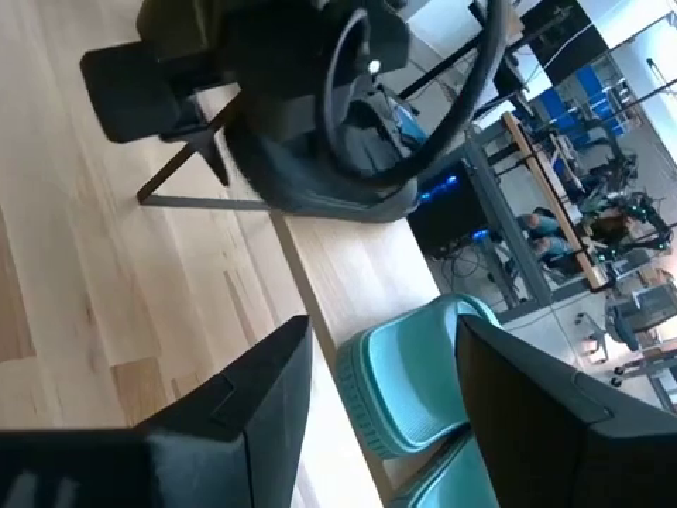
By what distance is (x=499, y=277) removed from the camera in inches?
120.40

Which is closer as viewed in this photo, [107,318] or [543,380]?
[543,380]

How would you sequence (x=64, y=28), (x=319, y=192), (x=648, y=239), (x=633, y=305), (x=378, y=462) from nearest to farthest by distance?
(x=378, y=462) → (x=319, y=192) → (x=64, y=28) → (x=648, y=239) → (x=633, y=305)

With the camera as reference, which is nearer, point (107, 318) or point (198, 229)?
point (107, 318)

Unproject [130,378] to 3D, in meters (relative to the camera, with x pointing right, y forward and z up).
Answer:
(-0.155, 0.343, -0.093)

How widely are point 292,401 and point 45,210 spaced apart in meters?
0.35

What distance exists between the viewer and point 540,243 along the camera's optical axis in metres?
2.88

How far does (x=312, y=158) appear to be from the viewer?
1.083 feet

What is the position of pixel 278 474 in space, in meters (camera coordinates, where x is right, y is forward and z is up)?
(-0.010, 0.075, -0.036)

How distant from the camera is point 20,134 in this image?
0.36 metres

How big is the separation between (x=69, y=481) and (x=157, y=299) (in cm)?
37.7

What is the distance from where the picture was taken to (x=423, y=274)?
457mm

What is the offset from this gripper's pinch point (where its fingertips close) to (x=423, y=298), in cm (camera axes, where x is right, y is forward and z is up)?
(6.8, 32.4, -2.3)

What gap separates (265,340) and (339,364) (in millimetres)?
210

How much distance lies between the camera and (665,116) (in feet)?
11.34

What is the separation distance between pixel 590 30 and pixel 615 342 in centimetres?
250.4

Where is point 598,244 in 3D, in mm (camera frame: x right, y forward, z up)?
(1721, 2987, 60)

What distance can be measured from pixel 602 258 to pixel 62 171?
3.31m

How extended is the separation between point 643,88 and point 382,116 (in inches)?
160.07

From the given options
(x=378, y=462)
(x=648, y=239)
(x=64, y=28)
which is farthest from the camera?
(x=648, y=239)

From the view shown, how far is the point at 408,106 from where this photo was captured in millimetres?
3705

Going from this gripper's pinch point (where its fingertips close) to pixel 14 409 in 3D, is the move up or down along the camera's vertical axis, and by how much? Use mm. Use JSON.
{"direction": "down", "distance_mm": 76}

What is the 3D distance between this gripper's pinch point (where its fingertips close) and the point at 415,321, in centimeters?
21.6

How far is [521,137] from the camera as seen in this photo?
2.92 m

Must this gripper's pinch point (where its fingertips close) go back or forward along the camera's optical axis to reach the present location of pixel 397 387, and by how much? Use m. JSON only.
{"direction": "forward", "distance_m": 0.179}

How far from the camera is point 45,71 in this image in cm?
40.7

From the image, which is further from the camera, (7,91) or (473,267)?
(473,267)
